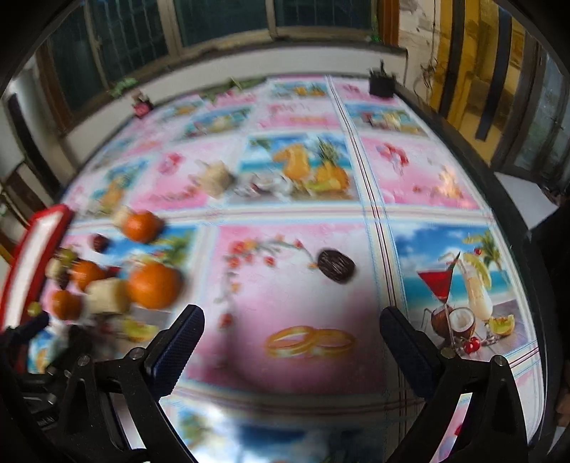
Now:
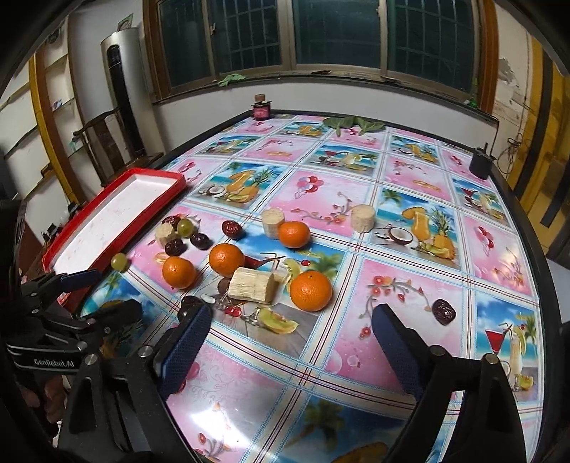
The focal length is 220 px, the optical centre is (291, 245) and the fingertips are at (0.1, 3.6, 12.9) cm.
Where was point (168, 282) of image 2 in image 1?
[59, 317]
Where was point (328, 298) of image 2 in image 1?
[178, 288]
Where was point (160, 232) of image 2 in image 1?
[51, 270]
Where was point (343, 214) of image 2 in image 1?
[198, 183]
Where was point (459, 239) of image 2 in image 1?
[354, 164]
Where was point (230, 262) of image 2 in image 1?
[86, 279]
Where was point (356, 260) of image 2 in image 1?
[210, 231]
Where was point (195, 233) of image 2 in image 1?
[74, 260]
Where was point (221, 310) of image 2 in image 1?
[98, 330]
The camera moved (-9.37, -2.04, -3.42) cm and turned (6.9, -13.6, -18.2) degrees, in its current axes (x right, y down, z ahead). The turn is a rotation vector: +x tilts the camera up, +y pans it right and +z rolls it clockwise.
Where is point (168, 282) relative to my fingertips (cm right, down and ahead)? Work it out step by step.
Match in image 1: (59, 317)
Lens distortion: too large to triangulate
Depth ~ 19.7 cm
Right of the camera ~ -12.5 cm
Down from the camera ~ 3.8 cm
Offset = (right, down, depth) - fingertips = (-12.5, 3.8, 19.7) - (0.1, 3.6, 12.9) = (-12.6, 0.2, 6.8) cm
Would the fingertips close on that exact spot? no
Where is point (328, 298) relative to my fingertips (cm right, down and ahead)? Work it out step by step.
Match in image 1: (178, 288)
Lens distortion: too large to triangulate
Depth ~ 18.1 cm
Right of the camera ~ 3.2 cm
Down from the camera ~ 4.5 cm
Offset = (right, down, depth) - fingertips = (3.2, 4.5, 18.1) - (0.1, 3.6, 12.9) = (3.1, 0.9, 5.2) cm
Would the fingertips close on that exact spot? no
